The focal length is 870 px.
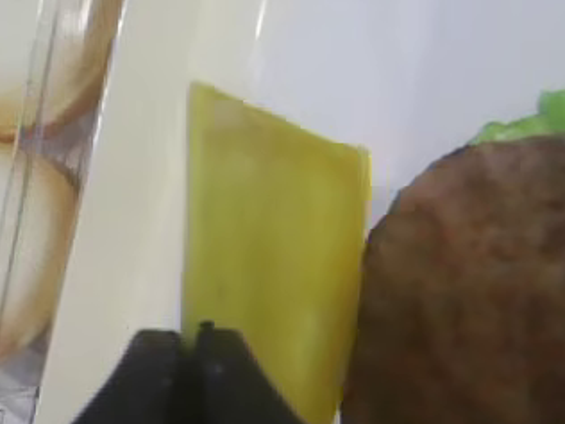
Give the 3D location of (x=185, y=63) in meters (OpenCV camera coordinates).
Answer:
(-0.032, -0.049, 0.286)

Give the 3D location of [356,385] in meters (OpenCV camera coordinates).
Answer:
(0.015, 0.035, 0.179)

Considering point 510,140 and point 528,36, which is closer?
point 510,140

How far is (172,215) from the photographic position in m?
0.289

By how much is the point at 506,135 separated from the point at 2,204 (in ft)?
0.595

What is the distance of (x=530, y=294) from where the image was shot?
0.514 ft

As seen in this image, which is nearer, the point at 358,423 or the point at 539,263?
the point at 539,263

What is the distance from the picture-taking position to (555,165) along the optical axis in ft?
0.514

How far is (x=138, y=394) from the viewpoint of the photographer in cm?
9.5

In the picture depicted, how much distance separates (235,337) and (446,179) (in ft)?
0.231

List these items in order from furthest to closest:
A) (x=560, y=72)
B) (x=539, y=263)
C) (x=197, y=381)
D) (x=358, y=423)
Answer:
(x=560, y=72), (x=358, y=423), (x=539, y=263), (x=197, y=381)

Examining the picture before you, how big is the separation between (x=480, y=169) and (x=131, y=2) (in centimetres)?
14.7

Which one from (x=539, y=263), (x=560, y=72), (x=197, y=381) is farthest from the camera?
(x=560, y=72)

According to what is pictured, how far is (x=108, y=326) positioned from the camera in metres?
0.293

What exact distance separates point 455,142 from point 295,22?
0.221ft

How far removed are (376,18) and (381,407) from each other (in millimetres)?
112

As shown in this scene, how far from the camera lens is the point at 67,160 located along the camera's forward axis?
293 millimetres

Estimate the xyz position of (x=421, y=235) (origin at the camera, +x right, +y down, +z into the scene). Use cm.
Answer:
(2.7, 0.5, 17.3)

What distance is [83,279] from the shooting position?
28.5 cm

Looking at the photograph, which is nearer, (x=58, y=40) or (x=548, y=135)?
(x=548, y=135)

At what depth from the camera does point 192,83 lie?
28.7 cm

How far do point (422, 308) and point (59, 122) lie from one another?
0.160 meters

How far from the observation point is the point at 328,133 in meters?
0.246
